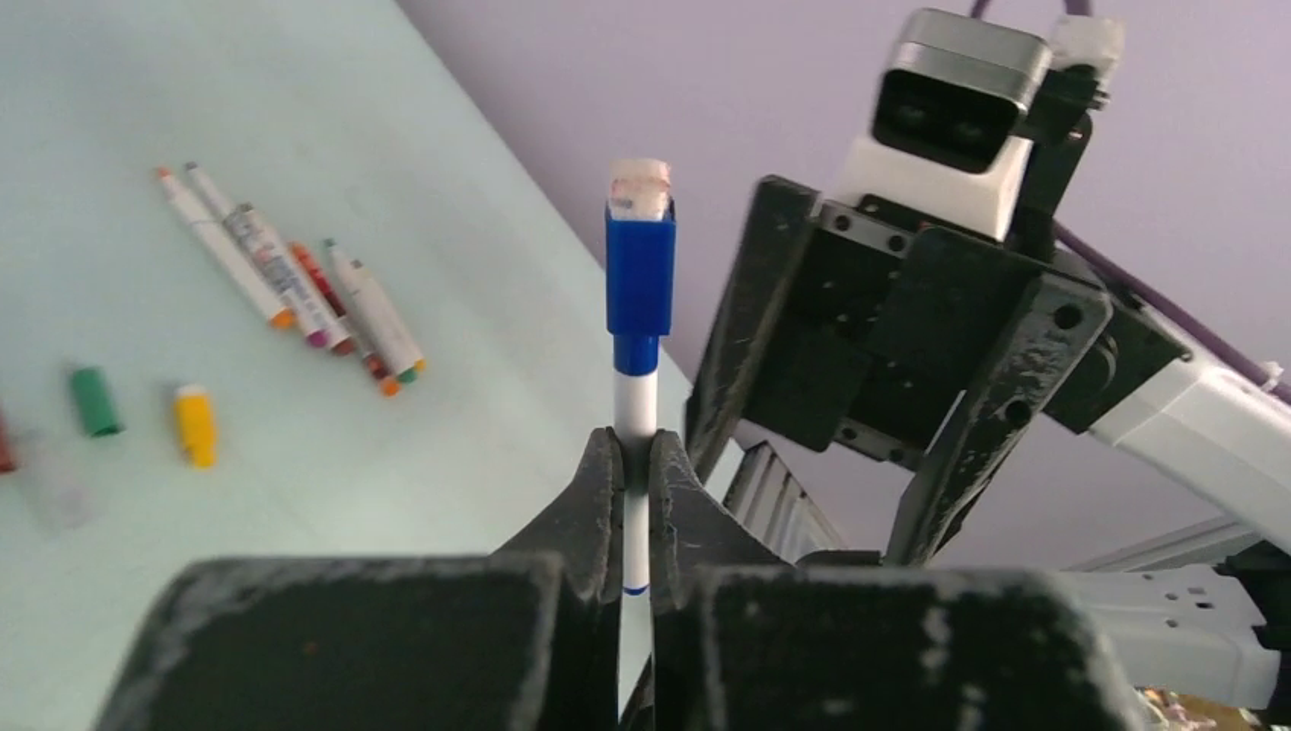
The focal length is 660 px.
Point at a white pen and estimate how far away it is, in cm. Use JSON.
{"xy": [186, 204], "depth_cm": 36.9}
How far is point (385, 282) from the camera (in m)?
0.461
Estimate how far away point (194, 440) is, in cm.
30.6
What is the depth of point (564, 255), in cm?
66.1
